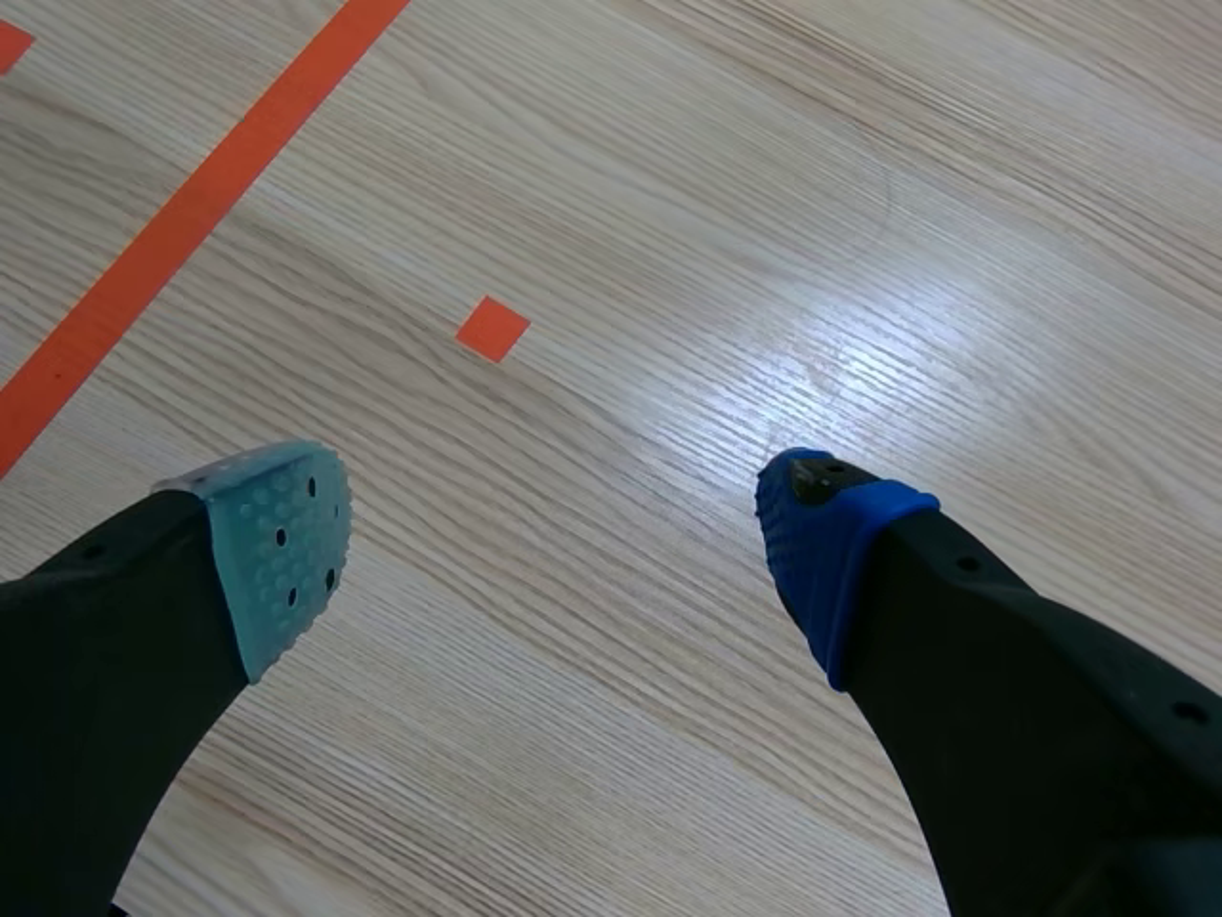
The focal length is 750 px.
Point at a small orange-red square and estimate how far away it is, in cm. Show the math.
Position in the image: (493, 325)
Endpoints: (478, 351), (507, 307)
Span in the image = √((507 − 478)² + (351 − 307)²) = 53 px
True span ≈ 2.0 cm
Depth = focal length × true span ÷ span in the image = 750 × 2.0 ÷ 53 = 28.3 cm
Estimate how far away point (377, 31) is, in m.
0.30
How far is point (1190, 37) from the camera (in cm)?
36.0
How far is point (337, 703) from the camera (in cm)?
23.5
